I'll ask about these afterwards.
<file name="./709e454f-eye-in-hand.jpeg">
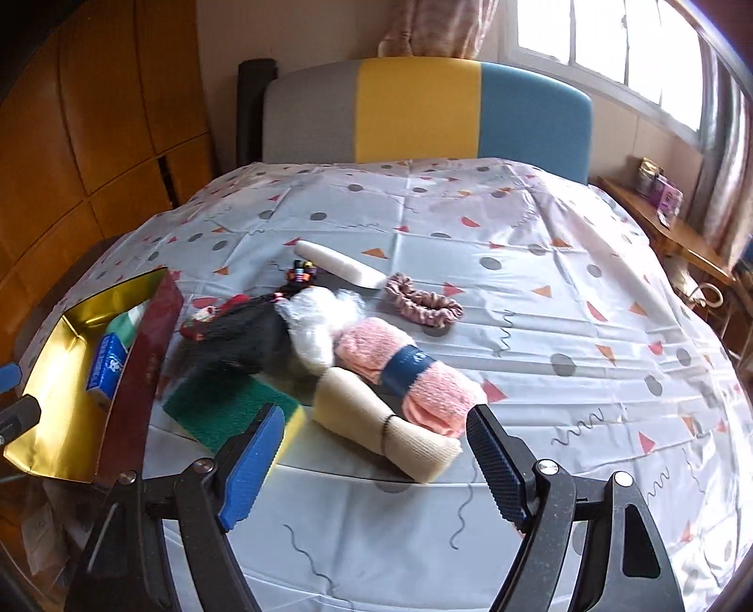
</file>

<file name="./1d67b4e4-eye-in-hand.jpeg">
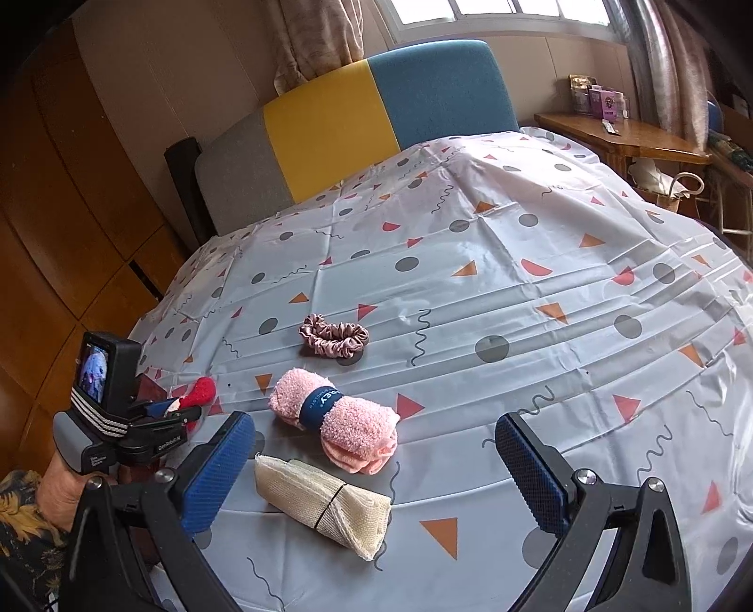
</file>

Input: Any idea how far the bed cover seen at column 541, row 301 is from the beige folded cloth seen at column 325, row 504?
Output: 25.7 cm
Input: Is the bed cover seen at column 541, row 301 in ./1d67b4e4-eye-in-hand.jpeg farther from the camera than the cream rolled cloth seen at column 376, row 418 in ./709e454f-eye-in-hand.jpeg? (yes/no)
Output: Yes
